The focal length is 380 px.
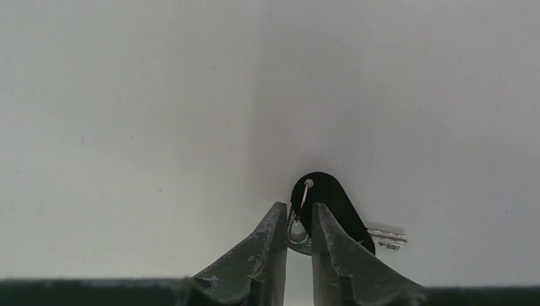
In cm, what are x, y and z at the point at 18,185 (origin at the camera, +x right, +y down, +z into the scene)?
(-9.9, 1.3, 15.6)

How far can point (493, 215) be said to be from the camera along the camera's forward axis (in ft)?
0.520

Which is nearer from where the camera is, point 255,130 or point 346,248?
point 346,248

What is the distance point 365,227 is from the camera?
0.506 ft

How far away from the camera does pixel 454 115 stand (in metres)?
0.159

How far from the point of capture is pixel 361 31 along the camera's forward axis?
159 mm

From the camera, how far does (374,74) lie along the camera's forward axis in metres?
0.159

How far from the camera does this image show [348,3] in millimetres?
160

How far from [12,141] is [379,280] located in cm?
15.1

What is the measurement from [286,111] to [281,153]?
1.8 centimetres

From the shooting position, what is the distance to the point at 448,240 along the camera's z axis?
15.8 centimetres

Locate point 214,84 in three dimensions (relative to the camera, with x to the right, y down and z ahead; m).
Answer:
(-0.022, -0.028, 0.158)

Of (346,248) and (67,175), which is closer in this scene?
(346,248)

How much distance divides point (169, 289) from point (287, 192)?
0.124 m

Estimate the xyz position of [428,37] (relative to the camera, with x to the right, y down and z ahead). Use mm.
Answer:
(70, -50, 160)

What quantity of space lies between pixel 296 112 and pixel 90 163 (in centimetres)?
8.6

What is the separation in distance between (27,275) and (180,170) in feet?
0.241

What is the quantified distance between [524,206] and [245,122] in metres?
0.131

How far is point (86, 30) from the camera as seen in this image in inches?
6.21

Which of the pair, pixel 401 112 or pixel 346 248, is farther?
pixel 401 112

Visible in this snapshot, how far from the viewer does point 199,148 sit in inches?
6.18
